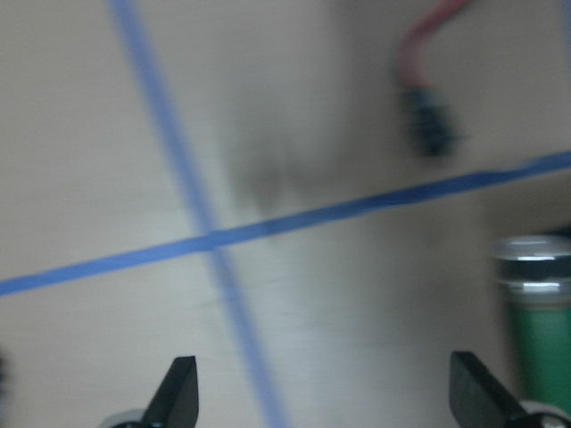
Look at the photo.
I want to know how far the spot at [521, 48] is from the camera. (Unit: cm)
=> 23.1
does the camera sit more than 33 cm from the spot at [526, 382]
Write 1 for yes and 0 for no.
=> 0
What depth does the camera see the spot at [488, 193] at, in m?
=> 0.248
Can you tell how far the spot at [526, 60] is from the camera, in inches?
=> 9.1
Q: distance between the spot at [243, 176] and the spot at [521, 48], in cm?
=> 17.4
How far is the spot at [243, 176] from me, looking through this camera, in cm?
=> 25.3
